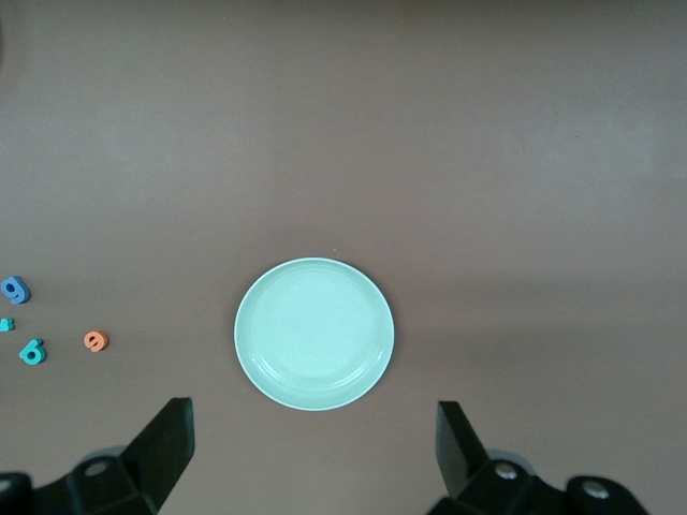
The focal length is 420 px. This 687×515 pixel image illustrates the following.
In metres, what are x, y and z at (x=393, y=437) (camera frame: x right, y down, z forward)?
(0.064, 0.243, 0.564)

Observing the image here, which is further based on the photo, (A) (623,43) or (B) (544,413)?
(B) (544,413)

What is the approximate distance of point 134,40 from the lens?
0.489 metres

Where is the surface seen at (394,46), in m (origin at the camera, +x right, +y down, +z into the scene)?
(0.058, -0.254, 0.494)

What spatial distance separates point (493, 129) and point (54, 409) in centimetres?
68.0

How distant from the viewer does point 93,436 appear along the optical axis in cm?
56.0

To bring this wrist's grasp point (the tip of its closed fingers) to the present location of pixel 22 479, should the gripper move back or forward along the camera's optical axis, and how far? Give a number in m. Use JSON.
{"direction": "back", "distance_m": 0.051}

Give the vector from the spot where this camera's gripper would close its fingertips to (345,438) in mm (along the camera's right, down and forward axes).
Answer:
(9, 184, 400)

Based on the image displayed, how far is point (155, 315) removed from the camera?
0.536m

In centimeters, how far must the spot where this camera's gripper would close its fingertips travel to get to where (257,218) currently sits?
38.7

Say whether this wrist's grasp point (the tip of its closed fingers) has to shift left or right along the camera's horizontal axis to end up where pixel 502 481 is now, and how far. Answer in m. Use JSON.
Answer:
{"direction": "right", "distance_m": 0.049}

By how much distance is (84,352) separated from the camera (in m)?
0.542

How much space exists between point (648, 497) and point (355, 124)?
0.653 m

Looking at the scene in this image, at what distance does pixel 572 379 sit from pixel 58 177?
71.3 cm

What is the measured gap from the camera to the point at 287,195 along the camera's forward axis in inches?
20.34

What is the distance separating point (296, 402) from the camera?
0.535 m

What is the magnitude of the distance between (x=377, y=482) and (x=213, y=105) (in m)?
0.542

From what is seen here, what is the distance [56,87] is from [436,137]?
18.24 inches

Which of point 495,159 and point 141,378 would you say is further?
point 141,378

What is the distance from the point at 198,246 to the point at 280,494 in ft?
1.185

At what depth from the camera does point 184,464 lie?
0.139 metres

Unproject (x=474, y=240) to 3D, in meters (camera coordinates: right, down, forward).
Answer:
(0.164, -0.023, 0.528)

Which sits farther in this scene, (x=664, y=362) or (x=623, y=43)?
(x=664, y=362)

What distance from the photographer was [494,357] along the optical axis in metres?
0.550

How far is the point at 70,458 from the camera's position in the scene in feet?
1.850
